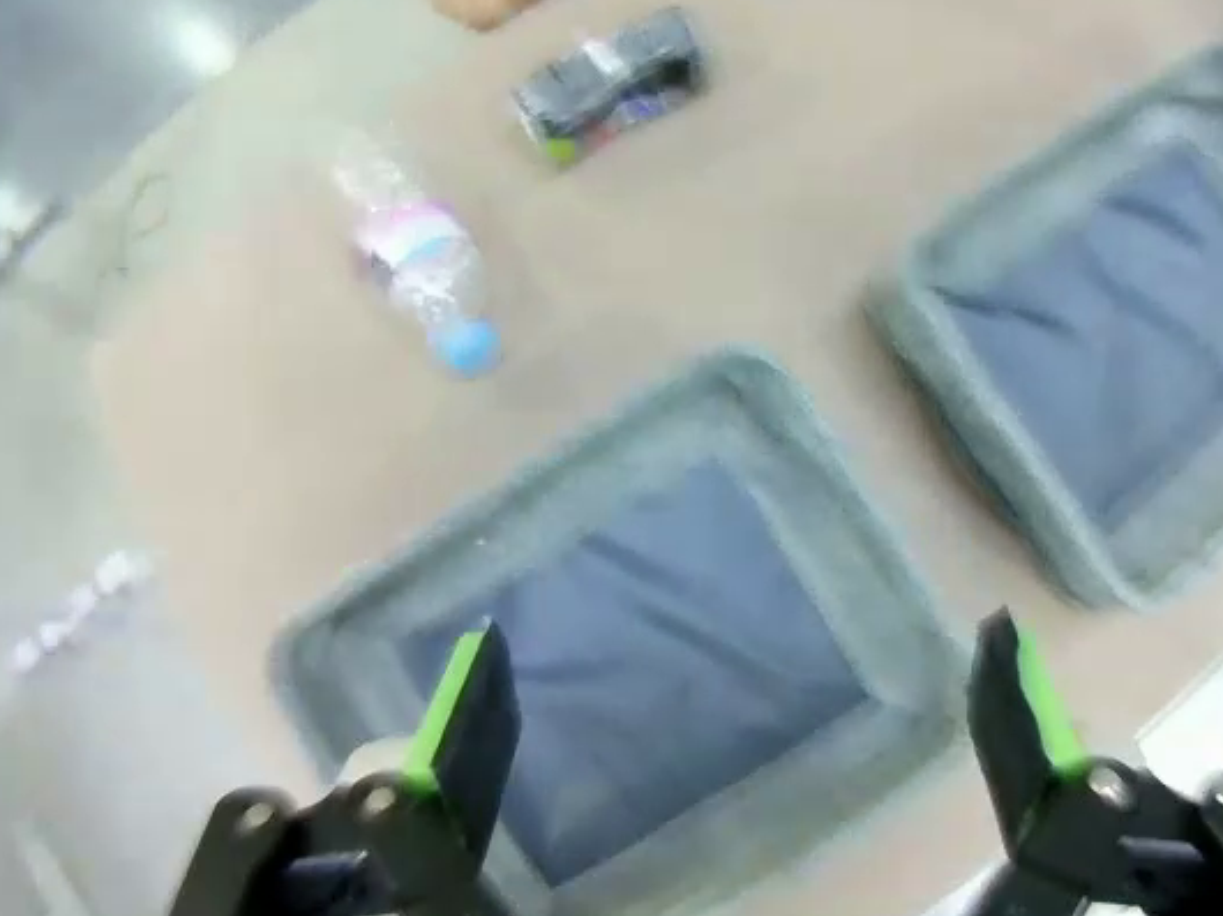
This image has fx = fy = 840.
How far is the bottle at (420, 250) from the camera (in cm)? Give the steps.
Real size ~ 5.4 cm
Endpoints: (378, 282), (458, 223)
Apparent size = sqrt((458 - 378)**2 + (282 - 223)**2) = 99 px
Distance from the camera = focal length * real size / apparent size = 840 * 5.4 / 99 = 45.8 cm
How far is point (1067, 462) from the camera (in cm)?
42.8
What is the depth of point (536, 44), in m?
0.49
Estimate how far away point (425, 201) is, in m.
0.44
